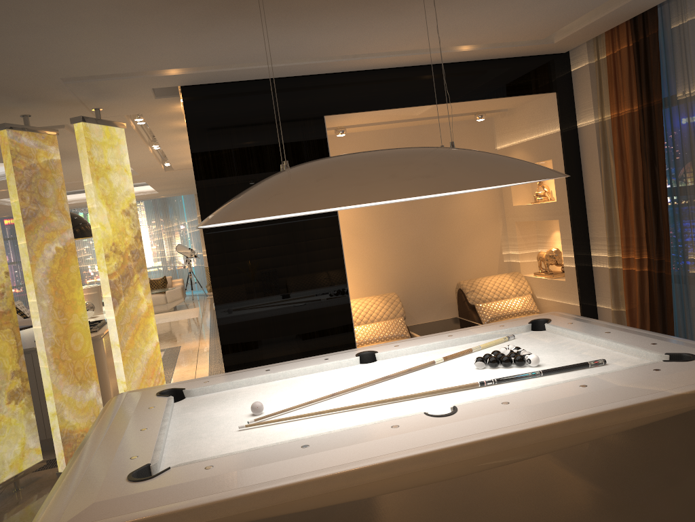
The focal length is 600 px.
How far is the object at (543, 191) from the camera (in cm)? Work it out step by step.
Edge pixels: (533, 196), (555, 196)
Real size ≈ 20.2 cm
Size in the image = 555 − 533 = 22 px
Distance from the camera = focal length × real size / size in the image = 600 × 20.2 / 22 = 550.9 cm
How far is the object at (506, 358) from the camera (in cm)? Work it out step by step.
Edge pixels: (475, 361), (539, 357)
Real size ≈ 30.3 cm
Size in the image = √((539 − 475)² + (361 − 357)²) = 64 px
Distance from the camera = focal length × real size / size in the image = 600 × 30.3 / 64 = 284.1 cm
